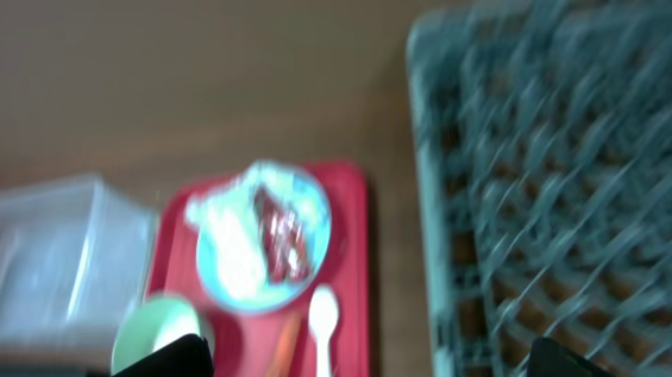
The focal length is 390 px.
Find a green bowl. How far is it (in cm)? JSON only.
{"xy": [164, 319], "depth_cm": 46.8}
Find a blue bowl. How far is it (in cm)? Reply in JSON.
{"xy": [276, 295], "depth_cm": 45.6}
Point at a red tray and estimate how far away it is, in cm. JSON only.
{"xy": [246, 334], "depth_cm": 45.8}
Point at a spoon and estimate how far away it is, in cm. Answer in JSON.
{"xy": [324, 307], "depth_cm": 43.4}
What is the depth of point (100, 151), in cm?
65.7
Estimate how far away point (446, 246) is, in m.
0.414
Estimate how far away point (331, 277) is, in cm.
45.5
